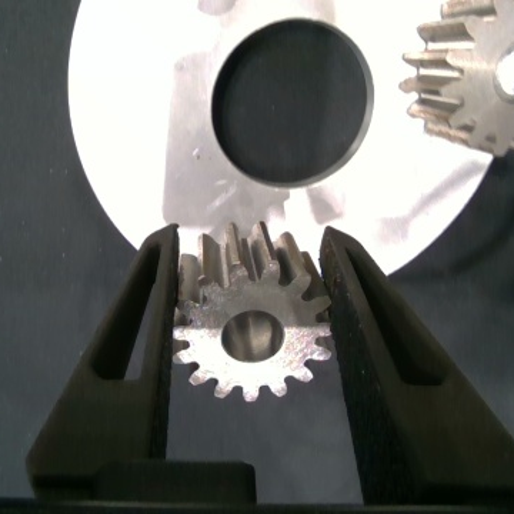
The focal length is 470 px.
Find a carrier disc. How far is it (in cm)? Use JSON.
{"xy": [139, 143], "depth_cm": 14.5}
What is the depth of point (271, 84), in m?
0.145
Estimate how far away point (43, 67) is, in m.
0.141
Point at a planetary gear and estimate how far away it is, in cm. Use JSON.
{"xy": [252, 320], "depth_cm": 11.5}
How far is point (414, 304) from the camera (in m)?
0.183
